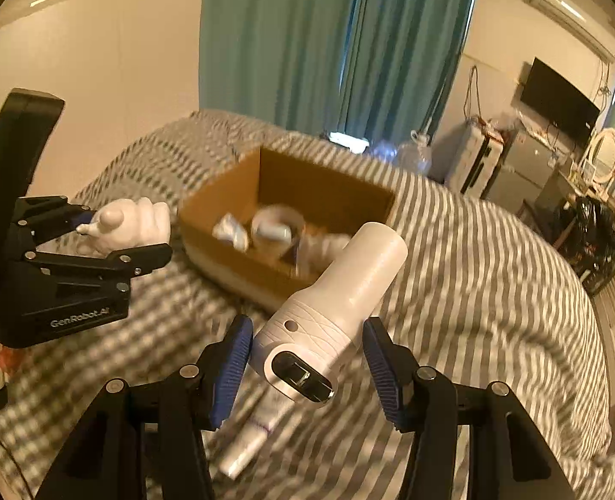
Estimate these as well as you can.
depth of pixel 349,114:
2.2 m.
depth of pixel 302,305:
0.1 m.
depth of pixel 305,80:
1.5 m.
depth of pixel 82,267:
0.1 m.
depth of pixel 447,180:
1.8 m.
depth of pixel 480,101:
1.5 m.
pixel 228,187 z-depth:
0.3 m.
